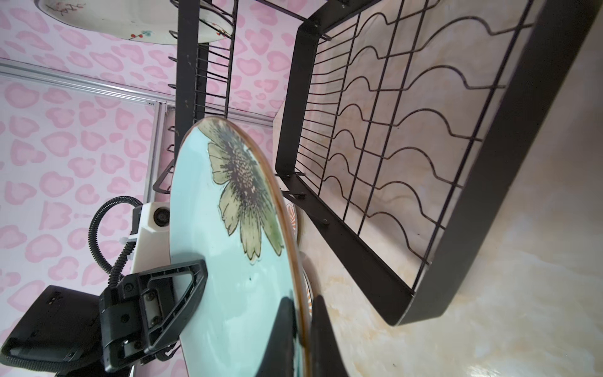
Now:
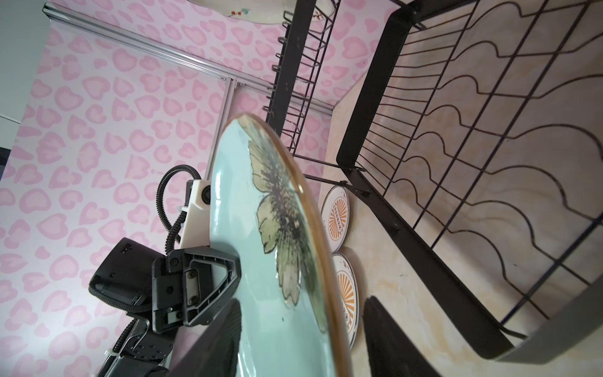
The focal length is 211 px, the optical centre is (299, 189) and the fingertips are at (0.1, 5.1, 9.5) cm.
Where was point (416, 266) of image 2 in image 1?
[341, 254]
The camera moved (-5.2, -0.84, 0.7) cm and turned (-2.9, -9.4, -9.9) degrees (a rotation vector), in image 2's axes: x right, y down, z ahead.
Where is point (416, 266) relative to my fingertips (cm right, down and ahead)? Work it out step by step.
Same point in image 1: (341, 254)
Lens distortion: small
Corrected for the turn = (341, 254) rotated by (2.9, 9.4, 9.9) degrees = (366, 254)
Shift in x = 366 − 416 = -50 px
Pixels from centre = 366 − 299 = 67 px
Depth = (focal length × move right − pixels from centre × move ahead) ÷ shift = (211 × (-5.2) − 67 × 0.7) ÷ (-50) = (-1097.2 − 46.9) ÷ (-50) = -1144.1 ÷ (-50) = 22.9 cm
Right of the camera ≈ 12.7 cm
Down from the camera ≈ 7.8 cm
Offset = (right, down, depth) − fingertips = (12.7, 7.8, 22.9) − (0.1, 5.1, 9.5) = (12.6, 2.7, 13.4) cm
Would the fingertips close on that exact spot? no
